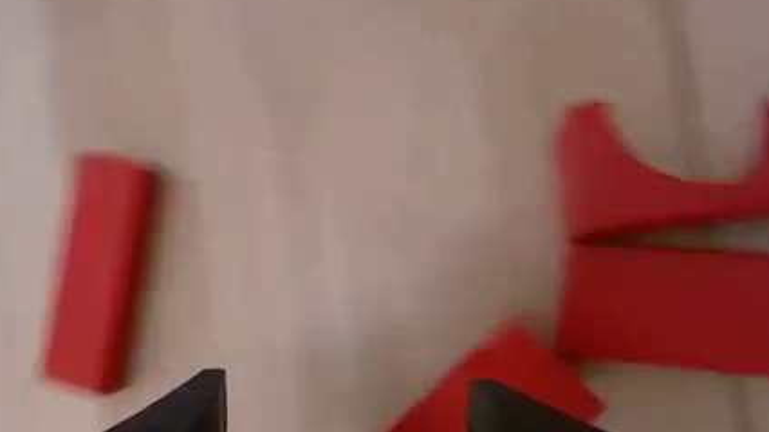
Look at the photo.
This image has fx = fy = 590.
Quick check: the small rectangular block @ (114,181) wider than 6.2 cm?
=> no
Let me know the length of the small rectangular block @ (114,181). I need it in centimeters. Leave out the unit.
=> 7.4
